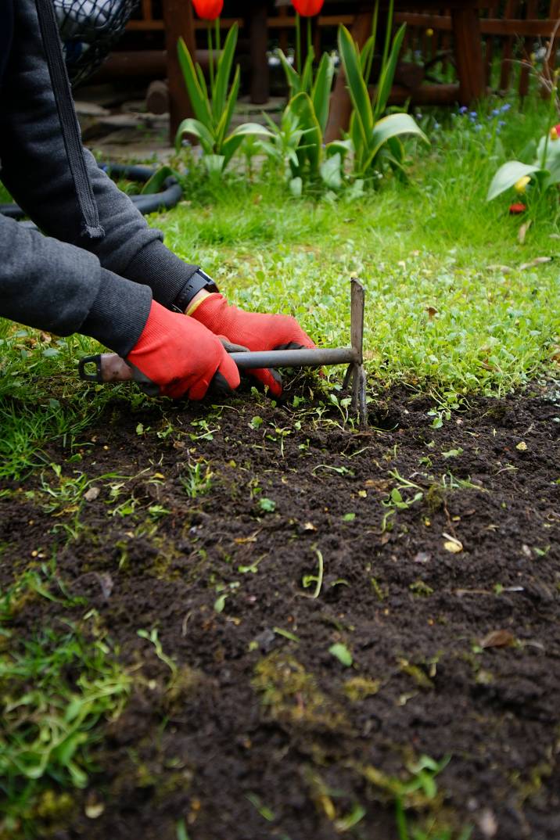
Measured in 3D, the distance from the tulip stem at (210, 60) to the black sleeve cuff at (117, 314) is 88 cm.
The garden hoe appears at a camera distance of 123 cm.
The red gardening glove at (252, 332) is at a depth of 133 cm.
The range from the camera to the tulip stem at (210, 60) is 189 cm.
